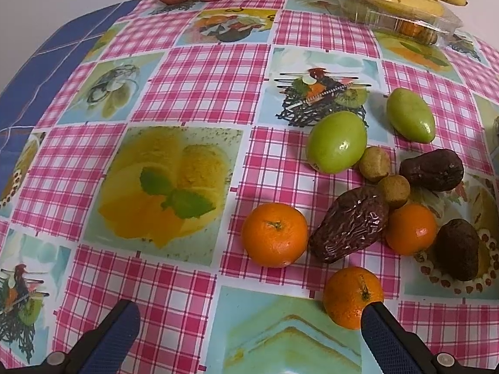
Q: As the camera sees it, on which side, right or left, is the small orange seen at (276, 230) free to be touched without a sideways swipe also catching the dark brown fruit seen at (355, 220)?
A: left
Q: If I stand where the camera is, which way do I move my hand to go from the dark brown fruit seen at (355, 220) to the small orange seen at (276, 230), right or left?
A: left
